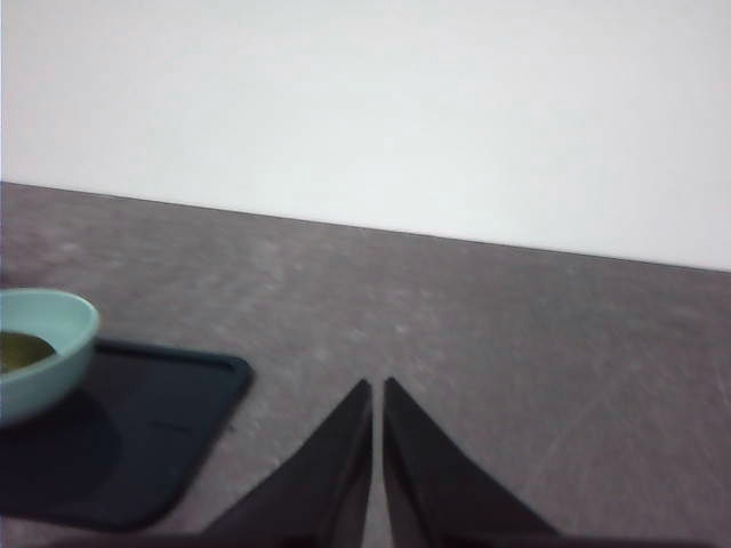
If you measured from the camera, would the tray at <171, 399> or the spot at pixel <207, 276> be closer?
The tray at <171, 399>, I think.
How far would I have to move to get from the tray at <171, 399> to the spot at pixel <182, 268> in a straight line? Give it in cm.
About 23.4 cm apart.
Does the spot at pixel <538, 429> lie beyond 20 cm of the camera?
yes
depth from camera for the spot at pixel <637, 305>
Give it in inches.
About 22.4 in from the camera.
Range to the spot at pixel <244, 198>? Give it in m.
Looks like 0.754 m.
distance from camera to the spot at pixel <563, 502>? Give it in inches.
12.3 in or so.
